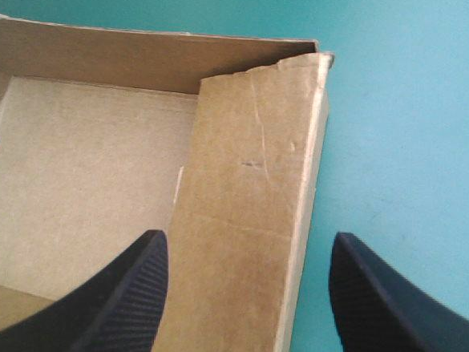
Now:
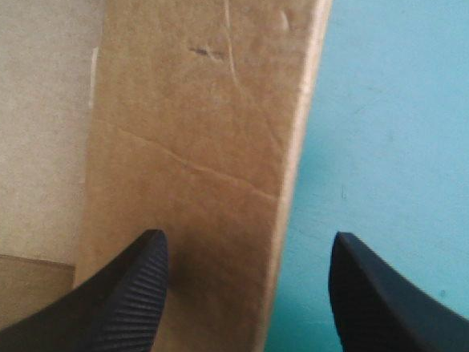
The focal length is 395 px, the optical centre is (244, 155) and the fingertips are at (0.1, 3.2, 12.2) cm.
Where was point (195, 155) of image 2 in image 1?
[243, 221]
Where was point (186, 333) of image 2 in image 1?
[234, 334]
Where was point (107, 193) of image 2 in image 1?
[182, 256]
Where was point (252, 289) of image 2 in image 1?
[276, 293]
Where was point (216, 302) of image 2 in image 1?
[254, 308]
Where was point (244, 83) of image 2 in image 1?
[272, 179]
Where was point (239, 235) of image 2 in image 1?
[269, 263]
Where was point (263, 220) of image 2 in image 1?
[283, 251]
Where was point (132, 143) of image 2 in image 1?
[202, 221]
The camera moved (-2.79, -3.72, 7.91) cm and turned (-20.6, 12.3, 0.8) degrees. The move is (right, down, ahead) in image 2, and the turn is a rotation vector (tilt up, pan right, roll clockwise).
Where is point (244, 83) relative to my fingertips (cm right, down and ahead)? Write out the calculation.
Same point in image 1: (272, 179)
Lens distortion: small
Without the rotation = (272, 179) rotated by (20.6, -12.3, -0.8) degrees = (184, 33)
Shift in x = 184 - 244 = -60 px
Pixels from centre = 184 - 244 = -60 px
Depth = (focal length × move right - pixels from centre × move ahead) / shift = (395 × (-2.79) - (-60) × 7.91) / (-60) = (-1102.05 - (-474.6)) / (-60) = -627.45 / (-60) = 10.5 cm
Right of the camera = (x - centre x) × depth / focal length = (244 - 244) × 10.5 / 395 = 0.0 cm
Down from the camera = (y - centre y) × depth / focal length = (83 - 155) × 10.5 / 395 = -1.9 cm
From the fingertips = (right, down, depth) - fingertips = (0.0, -1.9, 10.5) - (0.1, 3.2, 12.2) = (-0.1, -5.1, -1.7) cm
Would the fingertips close on that exact spot? no
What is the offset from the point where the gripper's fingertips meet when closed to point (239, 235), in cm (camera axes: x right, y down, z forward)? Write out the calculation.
Same point in image 1: (269, 263)
Lens distortion: small
Without the rotation = (269, 263) rotated by (20.6, -12.3, -0.8) degrees = (184, 118)
Shift in y = 118 - 235 = -117 px
Pixels from centre = 118 - 155 = -37 px
Depth = (focal length × move down - pixels from centre × move ahead) / shift = (395 × (-3.72) - (-37) × 7.91) / (-117) = (-1469.4 - (-292.67)) / (-117) = -1176.73 / (-117) = 10.1 cm
Right of the camera = (x - centre x) × depth / focal length = (239 - 244) × 10.1 / 395 = -0.1 cm
Down from the camera = (y - centre y) × depth / focal length = (235 - 155) × 10.1 / 395 = 2.0 cm
From the fingertips = (right, down, depth) - fingertips = (-0.1, 2.0, 10.1) - (0.1, 3.2, 12.2) = (-0.2, -1.2, -2.1) cm
Would the fingertips close on that exact spot? no
